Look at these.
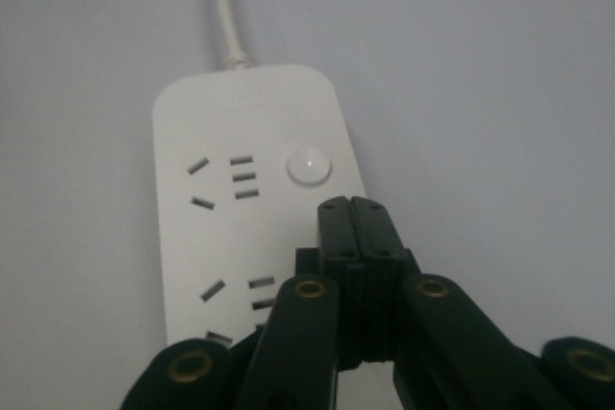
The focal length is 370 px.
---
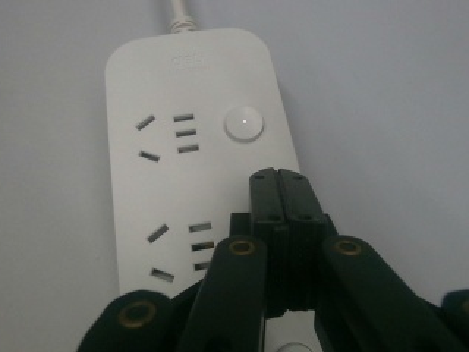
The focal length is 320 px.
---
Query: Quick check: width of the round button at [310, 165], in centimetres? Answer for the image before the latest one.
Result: 1.4 centimeters
